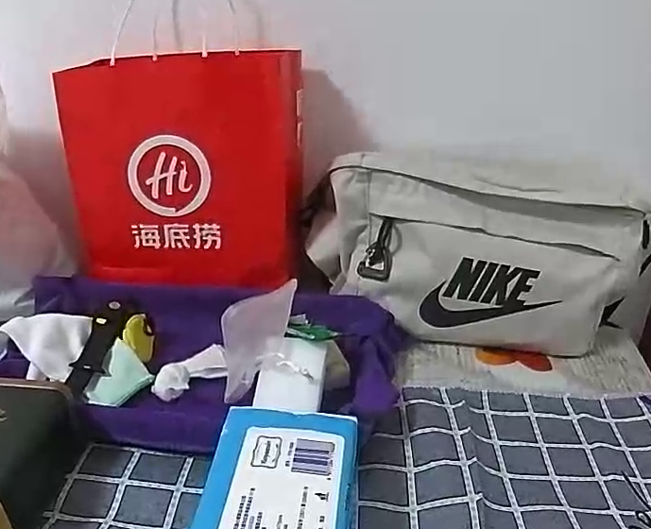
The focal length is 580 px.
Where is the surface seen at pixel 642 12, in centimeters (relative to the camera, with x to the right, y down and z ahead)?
(38.0, -31.8, 57.5)

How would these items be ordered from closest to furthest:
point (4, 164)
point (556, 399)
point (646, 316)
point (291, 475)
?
point (291, 475) → point (556, 399) → point (4, 164) → point (646, 316)

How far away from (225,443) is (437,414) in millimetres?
198

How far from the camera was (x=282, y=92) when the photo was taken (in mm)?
527

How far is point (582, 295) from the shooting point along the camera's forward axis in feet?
1.81

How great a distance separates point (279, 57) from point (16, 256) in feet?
1.09

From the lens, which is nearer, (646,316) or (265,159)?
(265,159)

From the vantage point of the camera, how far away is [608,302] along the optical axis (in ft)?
1.88

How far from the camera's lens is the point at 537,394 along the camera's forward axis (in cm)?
51.6

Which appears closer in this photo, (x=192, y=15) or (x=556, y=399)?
(x=556, y=399)

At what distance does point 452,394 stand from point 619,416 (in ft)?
0.56

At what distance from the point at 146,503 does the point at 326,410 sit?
0.17m

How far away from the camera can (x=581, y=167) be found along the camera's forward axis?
0.65 meters

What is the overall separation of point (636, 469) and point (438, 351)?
22.9cm

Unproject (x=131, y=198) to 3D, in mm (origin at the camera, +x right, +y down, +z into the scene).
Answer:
(-192, -72, 568)

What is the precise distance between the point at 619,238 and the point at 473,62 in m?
0.24

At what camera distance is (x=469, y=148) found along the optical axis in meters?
0.66

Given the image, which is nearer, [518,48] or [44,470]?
[44,470]

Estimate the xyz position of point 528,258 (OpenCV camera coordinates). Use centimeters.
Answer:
(19.8, -1.3, 54.8)

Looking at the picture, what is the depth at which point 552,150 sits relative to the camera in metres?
0.65

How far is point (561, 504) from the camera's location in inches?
15.08

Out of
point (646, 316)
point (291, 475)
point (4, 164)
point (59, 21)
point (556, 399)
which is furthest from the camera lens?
point (646, 316)

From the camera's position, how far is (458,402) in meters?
0.49
